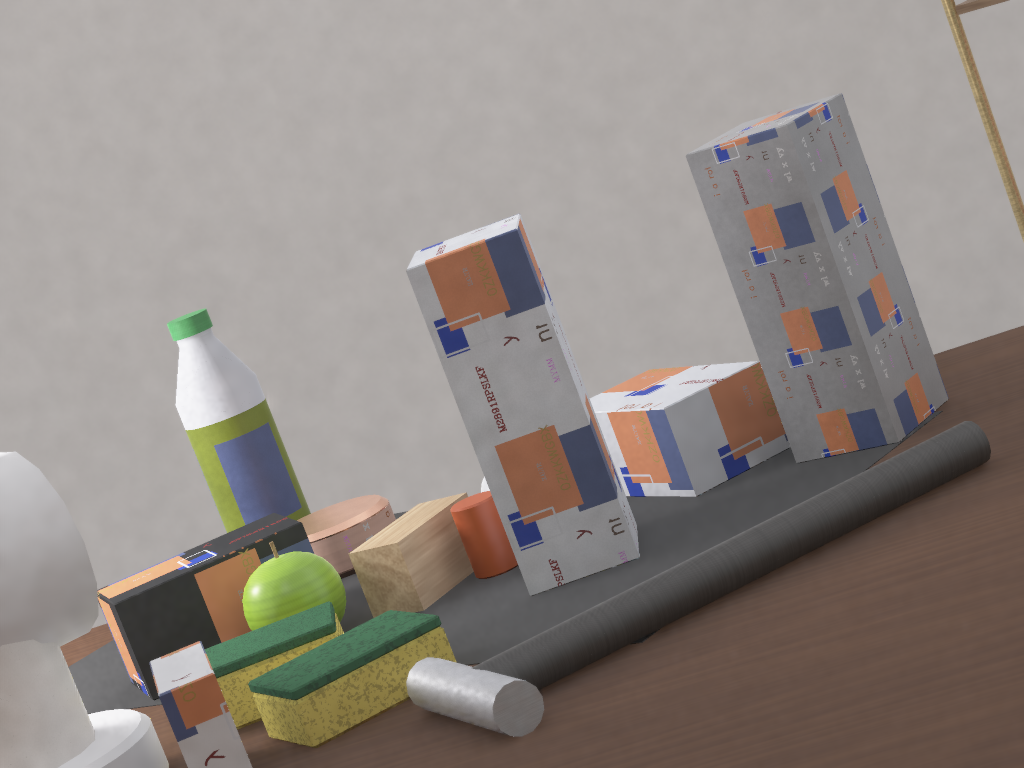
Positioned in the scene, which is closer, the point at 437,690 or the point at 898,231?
the point at 437,690

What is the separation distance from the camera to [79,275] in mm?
4719

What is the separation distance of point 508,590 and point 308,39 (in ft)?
10.613

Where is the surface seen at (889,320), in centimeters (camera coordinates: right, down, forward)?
(22.3, -3.8, 151.6)

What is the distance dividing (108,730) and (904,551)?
43.5cm

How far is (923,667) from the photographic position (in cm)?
109.9

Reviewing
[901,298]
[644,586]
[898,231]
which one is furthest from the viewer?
[898,231]

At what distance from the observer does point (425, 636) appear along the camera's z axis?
1352mm

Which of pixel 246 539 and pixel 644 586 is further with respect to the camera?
pixel 246 539

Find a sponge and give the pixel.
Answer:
(347, 678)

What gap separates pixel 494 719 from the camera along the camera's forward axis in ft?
3.960

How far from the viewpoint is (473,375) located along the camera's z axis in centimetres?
144.1

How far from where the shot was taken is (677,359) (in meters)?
4.705

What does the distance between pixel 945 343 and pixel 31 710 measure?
3.519m

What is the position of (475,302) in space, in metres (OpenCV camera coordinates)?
(-0.020, -0.046, 1.434)

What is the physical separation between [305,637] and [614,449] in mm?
284

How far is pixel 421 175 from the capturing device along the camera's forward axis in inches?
183.54

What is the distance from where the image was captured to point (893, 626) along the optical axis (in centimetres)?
116.9

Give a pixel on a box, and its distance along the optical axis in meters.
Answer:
(689, 427), 1.550 meters
